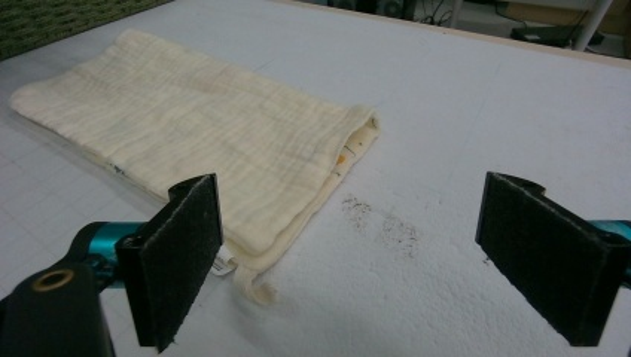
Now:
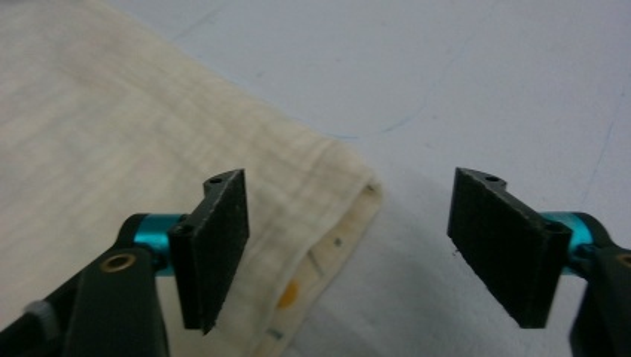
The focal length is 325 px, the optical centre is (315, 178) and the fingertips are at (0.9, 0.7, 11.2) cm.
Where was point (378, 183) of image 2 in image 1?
[377, 118]
